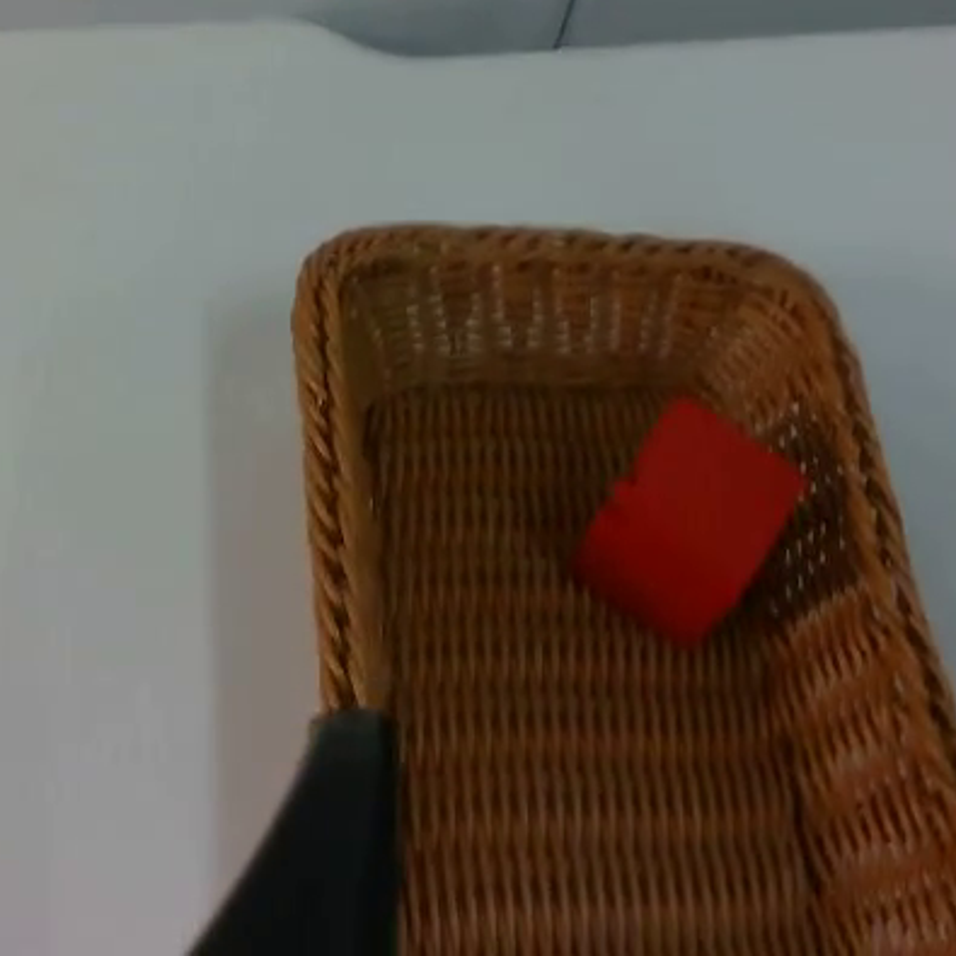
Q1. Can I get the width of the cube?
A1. 1.9 inches

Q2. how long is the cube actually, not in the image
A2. 2.7 inches

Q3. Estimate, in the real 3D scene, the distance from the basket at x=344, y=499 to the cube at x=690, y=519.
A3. 4.1 inches

